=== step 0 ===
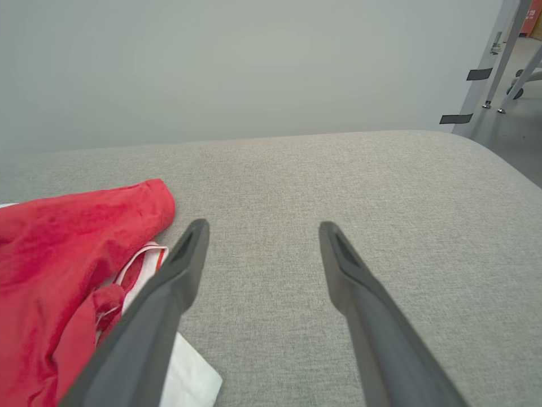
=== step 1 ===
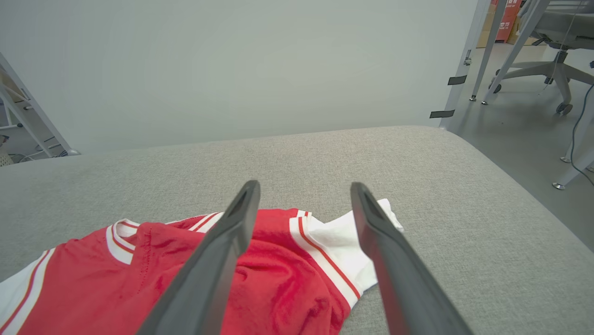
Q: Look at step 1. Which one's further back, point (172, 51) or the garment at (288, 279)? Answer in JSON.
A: {"answer": "point (172, 51)"}
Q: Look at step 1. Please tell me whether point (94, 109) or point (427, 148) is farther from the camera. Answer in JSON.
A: {"answer": "point (94, 109)"}
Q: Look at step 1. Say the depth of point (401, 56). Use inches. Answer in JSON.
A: {"answer_in": 21.7}
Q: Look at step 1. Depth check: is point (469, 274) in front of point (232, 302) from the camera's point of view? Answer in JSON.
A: {"answer": false}
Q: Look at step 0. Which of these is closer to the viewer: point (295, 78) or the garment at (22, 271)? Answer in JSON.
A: {"answer": "garment at (22, 271)"}
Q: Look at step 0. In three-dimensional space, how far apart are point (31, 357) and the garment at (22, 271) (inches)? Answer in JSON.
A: {"answer_in": 2.9}
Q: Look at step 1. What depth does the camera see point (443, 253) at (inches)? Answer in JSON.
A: {"answer_in": 9.0}
